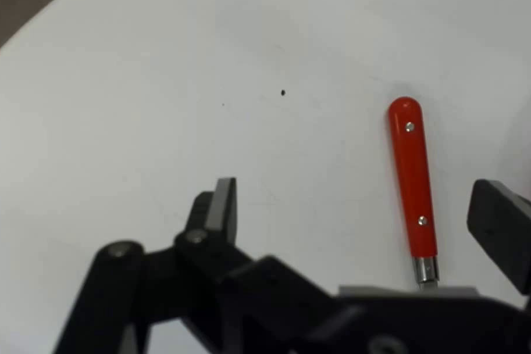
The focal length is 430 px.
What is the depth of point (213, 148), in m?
0.251
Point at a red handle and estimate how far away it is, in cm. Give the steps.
Position in the image: (413, 176)
Opposite edges: (400, 195), (430, 190)
Span in the image = √((430 − 400)² + (195 − 190)²) = 30 px
Physical span ≈ 1.6 cm
Distance = focal length × physical span ÷ span in the image = 430 × 1.6 ÷ 30 = 22.9 cm
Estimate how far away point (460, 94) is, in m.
0.239
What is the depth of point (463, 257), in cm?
23.8
